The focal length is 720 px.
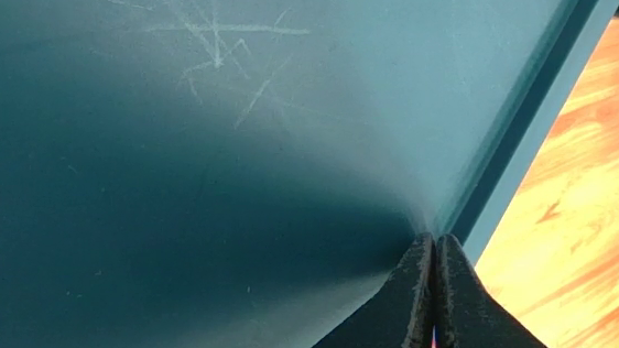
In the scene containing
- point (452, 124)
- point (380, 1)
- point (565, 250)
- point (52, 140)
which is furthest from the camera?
point (565, 250)

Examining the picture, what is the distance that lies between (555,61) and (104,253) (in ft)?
0.325

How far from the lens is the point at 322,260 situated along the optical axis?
137mm

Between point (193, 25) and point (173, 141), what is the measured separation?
0.017 metres

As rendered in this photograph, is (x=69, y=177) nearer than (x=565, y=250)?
Yes

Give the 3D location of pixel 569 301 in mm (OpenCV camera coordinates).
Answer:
(196, 96, 515)

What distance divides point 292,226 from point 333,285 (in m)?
0.019

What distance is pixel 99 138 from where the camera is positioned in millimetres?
103

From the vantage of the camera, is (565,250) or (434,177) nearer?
(434,177)

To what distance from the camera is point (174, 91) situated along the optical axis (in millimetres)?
106

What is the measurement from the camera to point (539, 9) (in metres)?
0.144

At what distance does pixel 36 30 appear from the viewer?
0.304 feet

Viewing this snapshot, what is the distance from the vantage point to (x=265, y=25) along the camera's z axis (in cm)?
11.1

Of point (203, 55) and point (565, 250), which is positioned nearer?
point (203, 55)

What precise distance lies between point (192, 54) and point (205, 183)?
0.021 meters

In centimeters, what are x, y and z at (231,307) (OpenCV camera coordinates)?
(-1.3, 2.3, 12.9)

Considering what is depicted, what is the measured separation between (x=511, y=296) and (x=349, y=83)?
38.1 centimetres

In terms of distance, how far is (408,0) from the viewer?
0.124m

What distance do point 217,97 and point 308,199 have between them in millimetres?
28

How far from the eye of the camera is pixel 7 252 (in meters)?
0.103

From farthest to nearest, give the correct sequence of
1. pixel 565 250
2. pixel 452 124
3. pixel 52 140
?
pixel 565 250
pixel 452 124
pixel 52 140

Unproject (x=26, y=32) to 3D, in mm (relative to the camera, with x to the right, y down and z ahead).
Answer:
(-33, -17, 92)

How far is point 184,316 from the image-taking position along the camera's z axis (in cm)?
12.4
